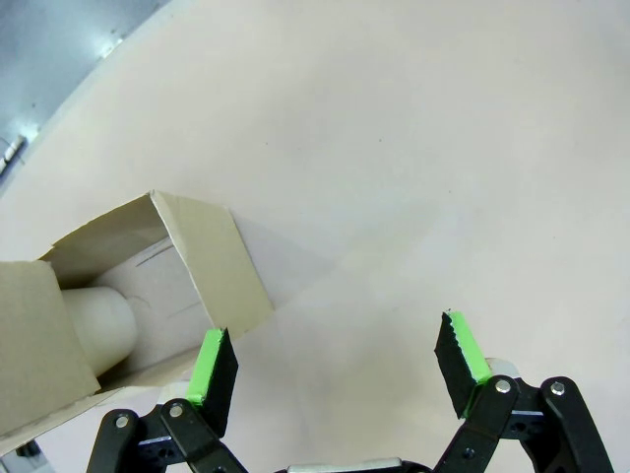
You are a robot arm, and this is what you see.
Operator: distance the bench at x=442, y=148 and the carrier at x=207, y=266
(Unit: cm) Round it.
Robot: About 17 cm.
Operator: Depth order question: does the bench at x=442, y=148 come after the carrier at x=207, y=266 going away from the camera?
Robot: Yep.
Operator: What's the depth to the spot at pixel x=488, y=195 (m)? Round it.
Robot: About 0.23 m.
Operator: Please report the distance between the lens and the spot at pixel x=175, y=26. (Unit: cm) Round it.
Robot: About 27 cm.
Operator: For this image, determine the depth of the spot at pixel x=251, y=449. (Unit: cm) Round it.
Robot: About 24 cm.
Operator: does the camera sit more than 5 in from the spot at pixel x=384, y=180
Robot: Yep.
